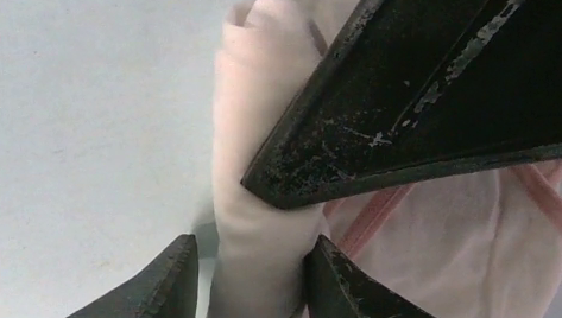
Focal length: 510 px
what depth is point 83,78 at 5.2 inches
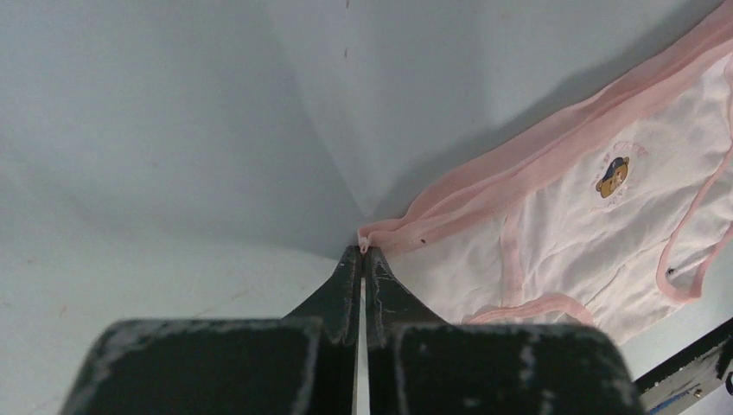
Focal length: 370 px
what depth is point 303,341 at 1.4 inches
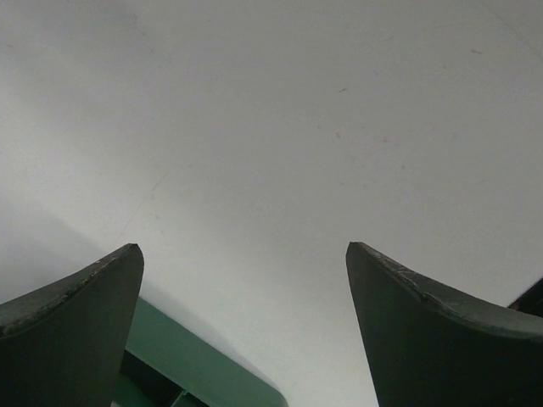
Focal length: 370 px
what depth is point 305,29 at 12.1 inches
